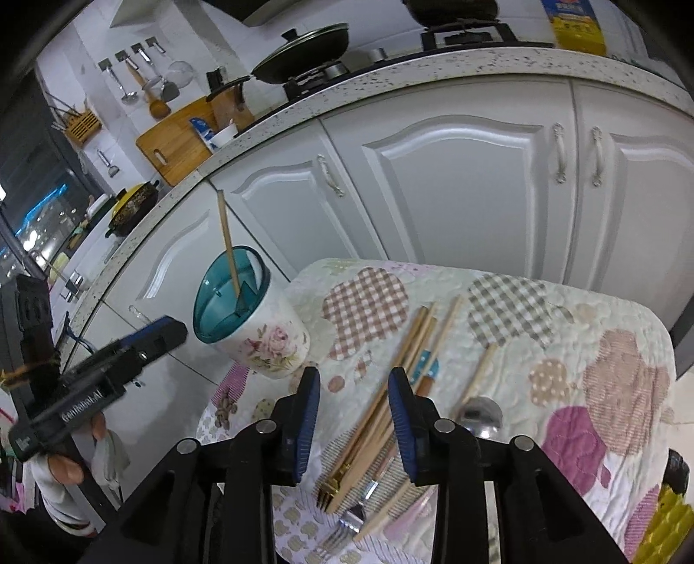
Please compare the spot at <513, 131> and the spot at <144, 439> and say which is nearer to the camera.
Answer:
spot at <513, 131>
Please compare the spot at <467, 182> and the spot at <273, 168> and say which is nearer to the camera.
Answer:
spot at <467, 182>
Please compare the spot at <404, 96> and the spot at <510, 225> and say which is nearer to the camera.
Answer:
spot at <404, 96>
